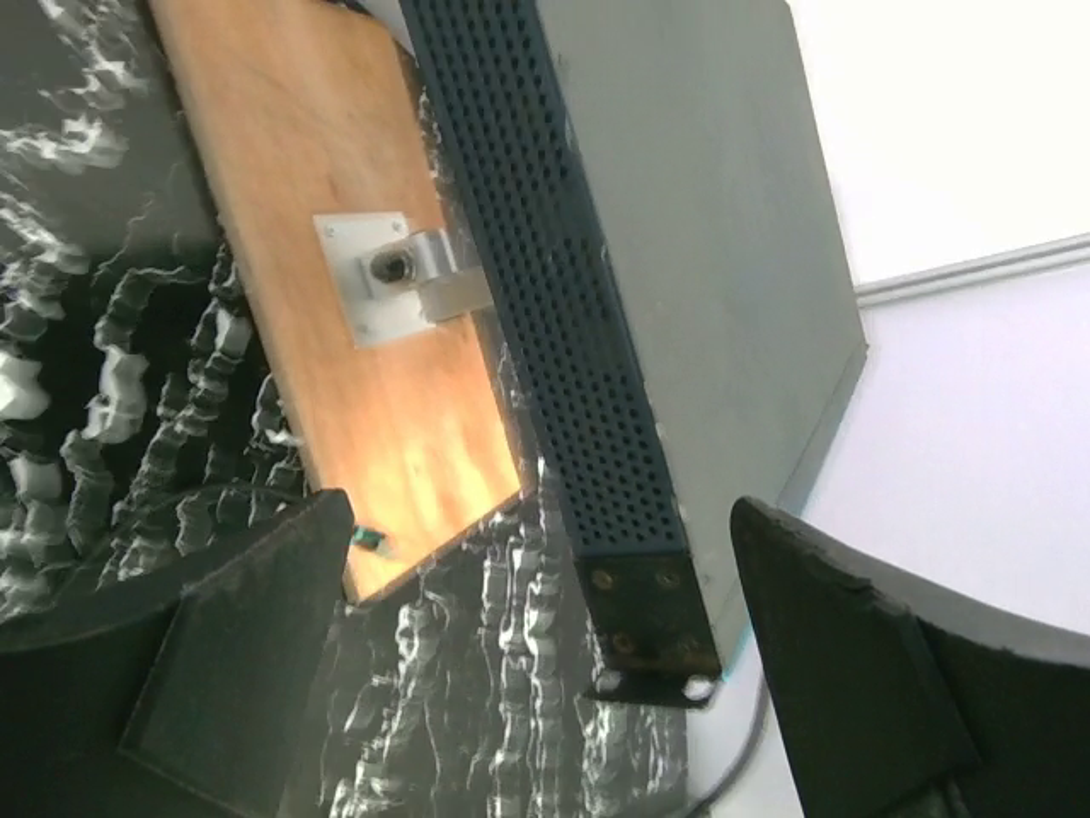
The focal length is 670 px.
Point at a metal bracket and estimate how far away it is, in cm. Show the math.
Location: (402, 285)
Endpoints: (387, 214), (425, 329)
Size in pixels = √((425 - 387)² + (329 - 214)²) = 121 px
Physical size ≈ 9.8 cm
Depth = focal length · physical size / size in pixels = 670 · 9.8 / 121 = 54.3 cm
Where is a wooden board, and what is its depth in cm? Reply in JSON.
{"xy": [300, 111], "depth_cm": 48.1}
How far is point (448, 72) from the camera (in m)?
0.189
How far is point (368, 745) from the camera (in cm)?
46.6
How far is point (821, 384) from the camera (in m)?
0.393
